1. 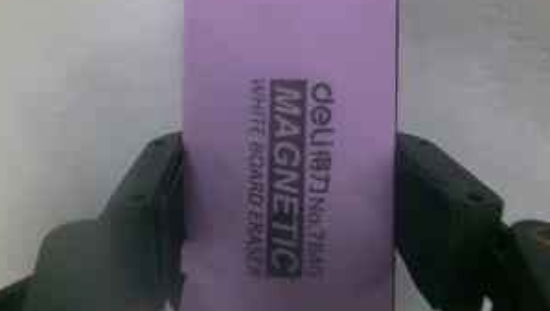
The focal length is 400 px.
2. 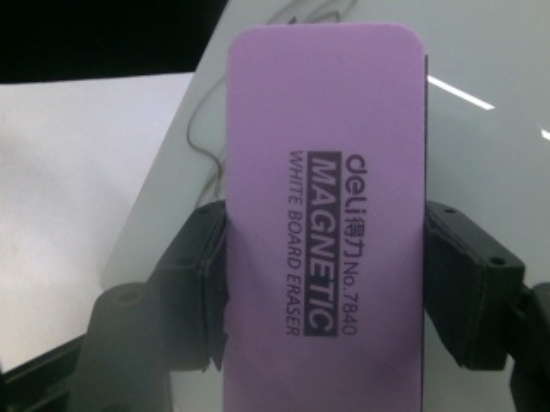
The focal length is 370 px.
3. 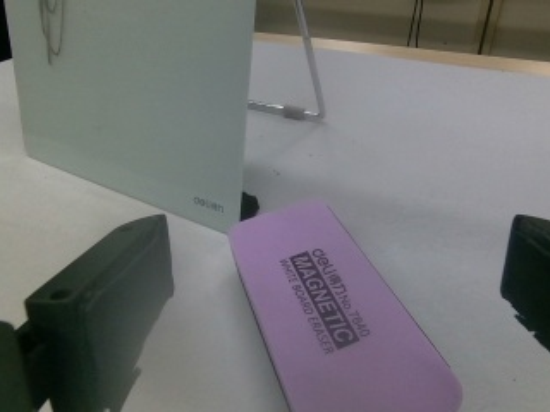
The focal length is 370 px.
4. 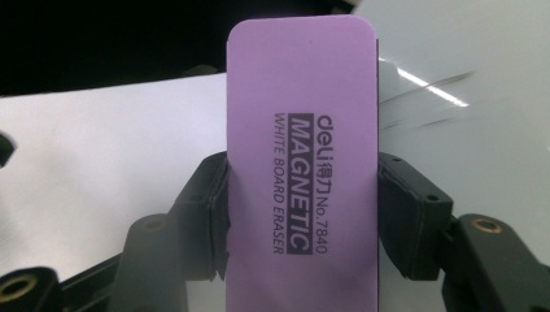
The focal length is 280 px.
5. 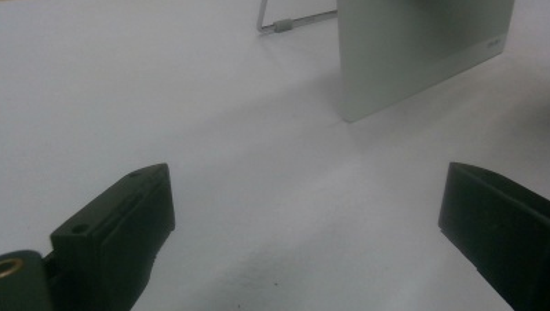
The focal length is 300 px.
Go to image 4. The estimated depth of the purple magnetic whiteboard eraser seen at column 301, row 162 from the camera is 8.8 cm.
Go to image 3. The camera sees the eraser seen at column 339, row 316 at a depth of 13.5 cm.
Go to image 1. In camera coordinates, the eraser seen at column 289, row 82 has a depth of 8.5 cm.
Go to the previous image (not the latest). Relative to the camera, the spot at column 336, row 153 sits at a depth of 8.8 cm.
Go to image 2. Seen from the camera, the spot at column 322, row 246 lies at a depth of 8.6 cm.
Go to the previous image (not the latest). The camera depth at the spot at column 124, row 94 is 37.0 cm.
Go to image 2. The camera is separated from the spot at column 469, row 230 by 8.0 cm.
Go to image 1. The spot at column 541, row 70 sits 13.2 cm from the camera.
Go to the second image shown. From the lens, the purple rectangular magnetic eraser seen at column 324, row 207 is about 8.6 cm away.
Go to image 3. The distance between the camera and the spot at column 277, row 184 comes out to 24.7 cm.
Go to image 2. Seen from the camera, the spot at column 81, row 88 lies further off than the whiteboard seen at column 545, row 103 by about 31.6 cm.
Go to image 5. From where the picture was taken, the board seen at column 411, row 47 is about 22.1 cm away.
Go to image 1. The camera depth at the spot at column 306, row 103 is 8.5 cm.
